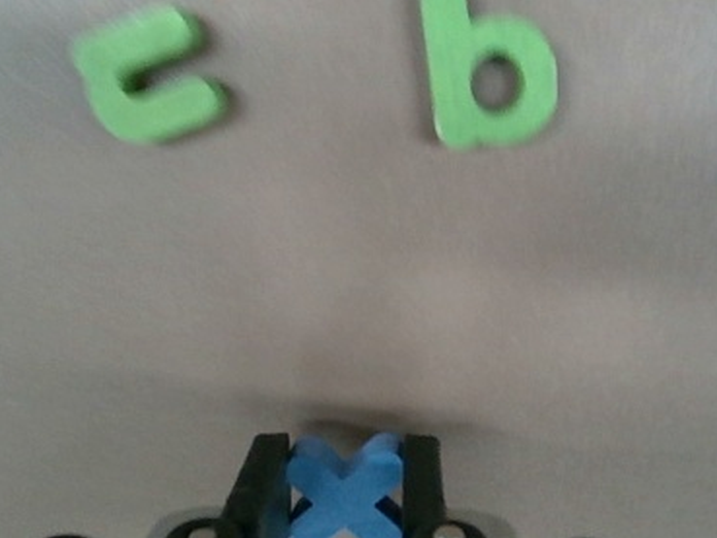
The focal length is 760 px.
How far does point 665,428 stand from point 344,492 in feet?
0.232

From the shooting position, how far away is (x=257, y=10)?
148mm

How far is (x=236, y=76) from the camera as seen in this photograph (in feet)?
0.498

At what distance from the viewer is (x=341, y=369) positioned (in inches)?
6.52

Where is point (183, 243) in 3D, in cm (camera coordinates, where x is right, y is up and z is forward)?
(-3.7, 0.6, 16.2)

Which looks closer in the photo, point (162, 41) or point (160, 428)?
point (162, 41)

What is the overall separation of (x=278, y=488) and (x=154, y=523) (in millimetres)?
46

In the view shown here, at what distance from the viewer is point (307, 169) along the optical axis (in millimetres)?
155

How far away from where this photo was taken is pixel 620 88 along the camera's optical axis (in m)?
0.145

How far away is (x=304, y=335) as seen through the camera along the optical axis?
0.539 ft

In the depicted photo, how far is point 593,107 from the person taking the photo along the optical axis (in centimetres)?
14.7

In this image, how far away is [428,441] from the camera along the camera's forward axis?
0.529ft

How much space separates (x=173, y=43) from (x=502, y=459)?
111mm

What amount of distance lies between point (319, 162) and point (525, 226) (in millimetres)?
44

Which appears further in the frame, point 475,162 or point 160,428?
point 160,428

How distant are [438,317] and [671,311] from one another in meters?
0.049

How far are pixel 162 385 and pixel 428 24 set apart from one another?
9.7 cm

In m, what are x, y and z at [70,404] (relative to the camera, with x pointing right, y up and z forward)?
(-0.064, -0.030, 0.174)

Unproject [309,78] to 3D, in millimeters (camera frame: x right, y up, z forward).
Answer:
(-10, 39, 151)

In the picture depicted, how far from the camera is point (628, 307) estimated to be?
6.15 inches
